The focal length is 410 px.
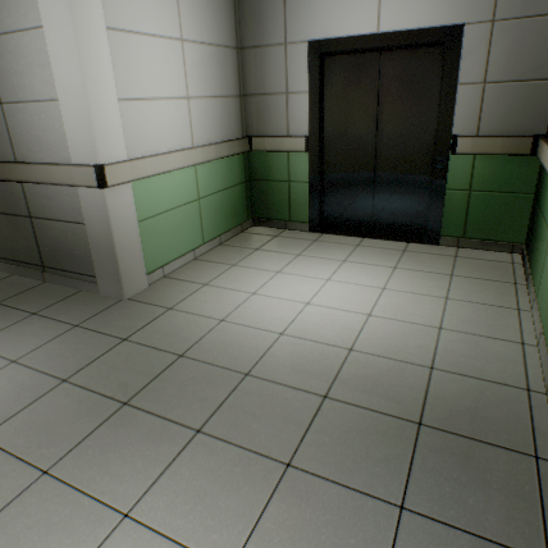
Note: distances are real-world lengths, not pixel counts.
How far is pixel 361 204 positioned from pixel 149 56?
2.71m

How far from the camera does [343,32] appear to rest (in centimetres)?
408

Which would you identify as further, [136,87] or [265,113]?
[265,113]

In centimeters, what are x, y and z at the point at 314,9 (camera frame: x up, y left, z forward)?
(273, -41, 412)

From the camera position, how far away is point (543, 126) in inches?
145

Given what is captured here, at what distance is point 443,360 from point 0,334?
3.14 metres

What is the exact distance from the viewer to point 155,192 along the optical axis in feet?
12.1

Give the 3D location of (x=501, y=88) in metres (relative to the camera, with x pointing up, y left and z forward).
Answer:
(1.70, -2.07, 3.70)

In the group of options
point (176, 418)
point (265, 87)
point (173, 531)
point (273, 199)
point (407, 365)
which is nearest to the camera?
point (173, 531)

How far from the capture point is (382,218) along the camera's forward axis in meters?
4.75

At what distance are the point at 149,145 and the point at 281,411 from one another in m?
2.55

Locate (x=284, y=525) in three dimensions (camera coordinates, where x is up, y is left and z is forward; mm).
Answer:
(-980, -40, 1644)

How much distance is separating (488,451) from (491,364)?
0.73 metres

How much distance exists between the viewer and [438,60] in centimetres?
392

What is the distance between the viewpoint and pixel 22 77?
310cm

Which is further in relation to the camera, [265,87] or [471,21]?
[265,87]

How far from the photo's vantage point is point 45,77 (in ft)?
9.84

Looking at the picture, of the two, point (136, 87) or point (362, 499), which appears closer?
point (362, 499)

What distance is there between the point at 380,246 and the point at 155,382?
9.60ft

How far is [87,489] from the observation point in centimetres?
182

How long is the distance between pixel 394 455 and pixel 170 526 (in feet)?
3.35

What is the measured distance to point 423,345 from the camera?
108 inches

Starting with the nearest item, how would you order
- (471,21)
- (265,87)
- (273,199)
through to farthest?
(471,21) < (265,87) < (273,199)
